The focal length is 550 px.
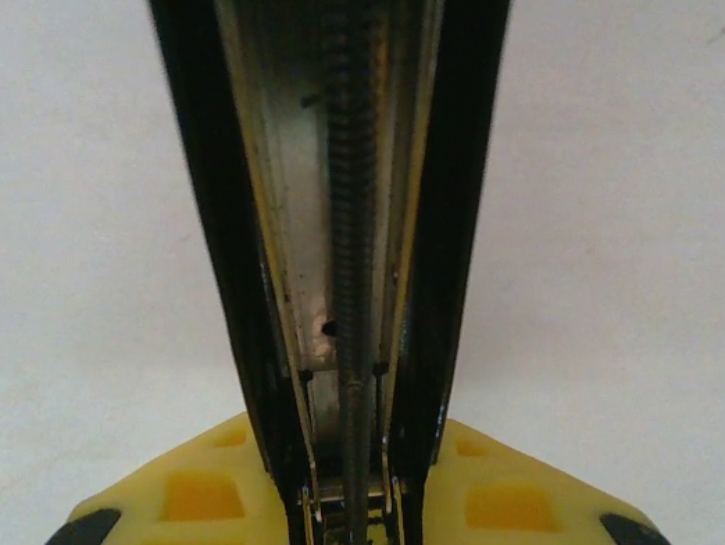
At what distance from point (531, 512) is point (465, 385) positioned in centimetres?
5.3

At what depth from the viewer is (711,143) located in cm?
11.2

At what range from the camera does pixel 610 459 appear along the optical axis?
12.4cm

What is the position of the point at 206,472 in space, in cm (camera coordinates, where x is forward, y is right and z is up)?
(7.3, -2.1, -2.7)

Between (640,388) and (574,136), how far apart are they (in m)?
0.057

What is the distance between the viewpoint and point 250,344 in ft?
0.201

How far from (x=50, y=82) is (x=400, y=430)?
10.3 centimetres

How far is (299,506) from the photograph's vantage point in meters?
0.065

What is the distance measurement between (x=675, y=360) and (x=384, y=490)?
0.078 m

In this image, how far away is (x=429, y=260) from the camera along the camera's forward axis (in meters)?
0.061

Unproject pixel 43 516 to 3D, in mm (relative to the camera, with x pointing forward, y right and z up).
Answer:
(130, -76, -58)

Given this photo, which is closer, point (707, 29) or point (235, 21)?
point (235, 21)

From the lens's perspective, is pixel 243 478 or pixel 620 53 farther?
pixel 620 53

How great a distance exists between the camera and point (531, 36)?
0.110 m

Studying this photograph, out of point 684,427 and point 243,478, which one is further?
point 684,427

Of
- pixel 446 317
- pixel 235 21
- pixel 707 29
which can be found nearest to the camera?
pixel 235 21

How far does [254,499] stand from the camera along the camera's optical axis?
67 millimetres

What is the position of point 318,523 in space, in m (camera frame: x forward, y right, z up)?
(0.079, -0.006, -0.036)

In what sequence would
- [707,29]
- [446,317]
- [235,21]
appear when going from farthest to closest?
[707,29] > [446,317] > [235,21]

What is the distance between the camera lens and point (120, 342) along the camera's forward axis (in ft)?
0.402

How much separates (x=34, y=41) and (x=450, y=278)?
108 mm

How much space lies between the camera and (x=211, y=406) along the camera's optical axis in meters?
0.124

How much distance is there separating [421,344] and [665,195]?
7.7cm
